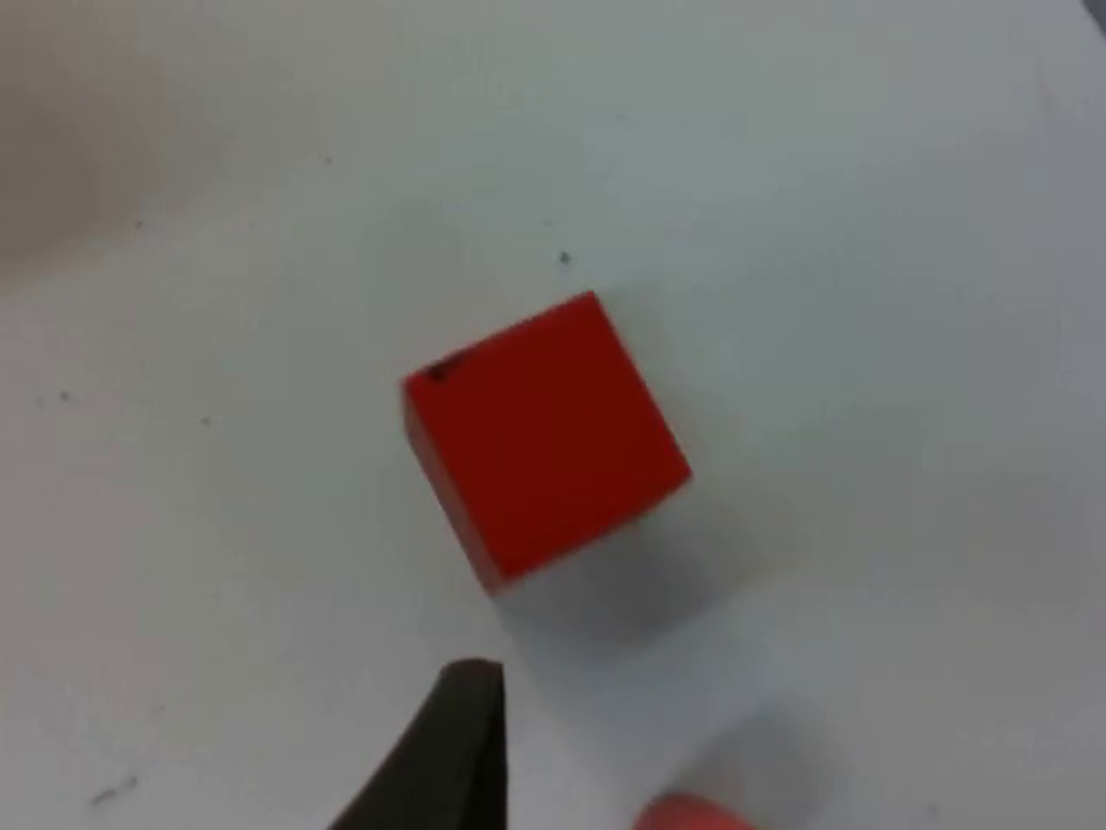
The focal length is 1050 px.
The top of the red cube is 5.1 cm above the work surface.
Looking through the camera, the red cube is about 23.0 cm away.
